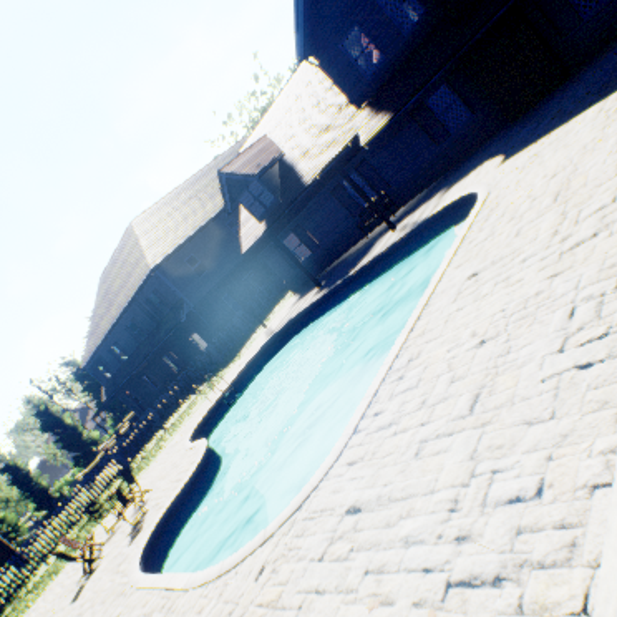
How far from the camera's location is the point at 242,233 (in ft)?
95.6

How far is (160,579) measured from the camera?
9208mm

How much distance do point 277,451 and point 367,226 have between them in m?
10.9

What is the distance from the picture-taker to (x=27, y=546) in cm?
2119

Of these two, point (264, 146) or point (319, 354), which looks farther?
point (264, 146)

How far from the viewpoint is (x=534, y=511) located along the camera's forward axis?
409 centimetres

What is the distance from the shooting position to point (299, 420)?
64.3ft

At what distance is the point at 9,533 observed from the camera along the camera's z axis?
44.4 metres

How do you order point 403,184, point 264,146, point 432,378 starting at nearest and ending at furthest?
1. point 432,378
2. point 403,184
3. point 264,146

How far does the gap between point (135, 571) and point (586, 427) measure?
32.5ft

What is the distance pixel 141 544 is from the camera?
12.1 metres

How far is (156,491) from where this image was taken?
15.9m

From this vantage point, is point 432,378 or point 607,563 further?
point 432,378

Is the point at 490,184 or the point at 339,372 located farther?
the point at 339,372

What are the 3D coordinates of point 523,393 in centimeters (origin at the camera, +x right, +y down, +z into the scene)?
(219, 90, 548)

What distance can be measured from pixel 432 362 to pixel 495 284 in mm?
1667

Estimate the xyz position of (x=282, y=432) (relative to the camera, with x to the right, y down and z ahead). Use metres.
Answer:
(-1.02, 4.80, 20.06)

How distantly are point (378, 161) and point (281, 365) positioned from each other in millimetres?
9312

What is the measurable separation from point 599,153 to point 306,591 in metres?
8.54

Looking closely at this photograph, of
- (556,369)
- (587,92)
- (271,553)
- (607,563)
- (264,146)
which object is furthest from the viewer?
(264,146)

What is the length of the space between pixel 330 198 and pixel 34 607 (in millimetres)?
19403

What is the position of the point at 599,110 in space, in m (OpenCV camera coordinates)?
(6.00, -4.05, 11.61)

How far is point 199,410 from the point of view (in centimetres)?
2231
